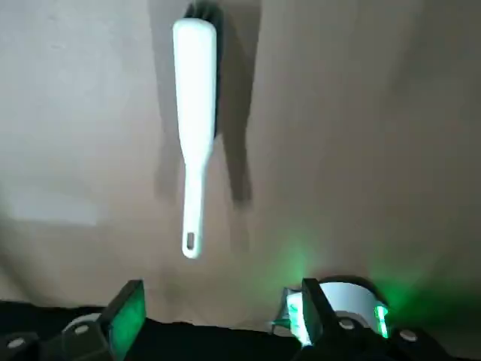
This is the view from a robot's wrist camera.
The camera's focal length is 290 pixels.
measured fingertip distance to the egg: Egg not found.
lateral correction for the brush at 194,112: 40mm left.
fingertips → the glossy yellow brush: No glossy yellow brush in this image.
